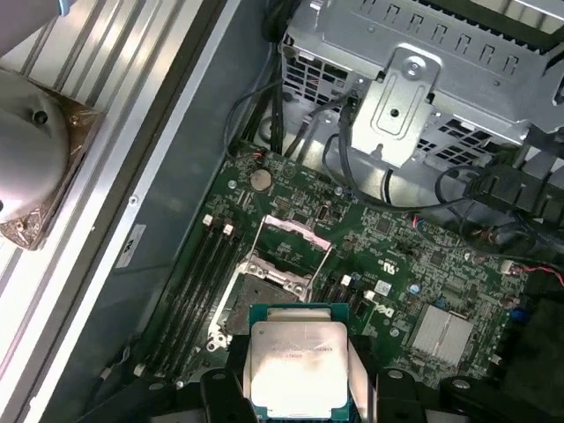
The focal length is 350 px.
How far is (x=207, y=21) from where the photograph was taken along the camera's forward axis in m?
0.189

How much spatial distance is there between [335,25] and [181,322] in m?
0.283

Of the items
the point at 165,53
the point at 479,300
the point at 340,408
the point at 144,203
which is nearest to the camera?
the point at 340,408

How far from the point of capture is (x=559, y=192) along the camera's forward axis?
0.253 meters

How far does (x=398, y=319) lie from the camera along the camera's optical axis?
322 mm

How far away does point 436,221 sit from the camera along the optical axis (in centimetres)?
33.8

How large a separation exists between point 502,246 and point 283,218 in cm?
20.6

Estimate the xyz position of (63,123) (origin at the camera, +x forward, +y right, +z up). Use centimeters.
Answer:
(34.7, -21.7, 9.2)

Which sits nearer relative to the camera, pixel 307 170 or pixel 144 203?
pixel 144 203

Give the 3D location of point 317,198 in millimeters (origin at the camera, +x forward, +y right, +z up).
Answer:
(332, 36, 16)

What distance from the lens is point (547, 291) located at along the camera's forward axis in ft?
0.970

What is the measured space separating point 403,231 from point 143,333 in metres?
0.261

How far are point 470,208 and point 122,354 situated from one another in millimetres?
337

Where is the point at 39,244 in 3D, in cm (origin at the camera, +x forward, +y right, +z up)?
(35.6, -24.7, -3.0)

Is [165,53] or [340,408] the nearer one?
[340,408]

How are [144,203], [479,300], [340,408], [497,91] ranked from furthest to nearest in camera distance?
1. [479,300]
2. [497,91]
3. [144,203]
4. [340,408]

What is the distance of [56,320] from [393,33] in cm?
28.6

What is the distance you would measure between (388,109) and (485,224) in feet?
0.520

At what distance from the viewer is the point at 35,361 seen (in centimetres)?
17.8

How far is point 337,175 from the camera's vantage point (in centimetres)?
34.6

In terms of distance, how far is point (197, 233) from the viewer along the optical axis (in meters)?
0.331

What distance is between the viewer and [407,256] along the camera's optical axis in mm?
326

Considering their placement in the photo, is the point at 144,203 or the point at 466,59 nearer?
the point at 144,203
